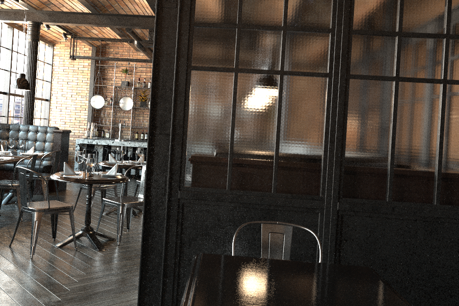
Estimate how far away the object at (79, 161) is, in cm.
515.6
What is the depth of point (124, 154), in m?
6.919
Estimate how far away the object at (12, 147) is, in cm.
708.7
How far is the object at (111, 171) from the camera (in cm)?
510.4
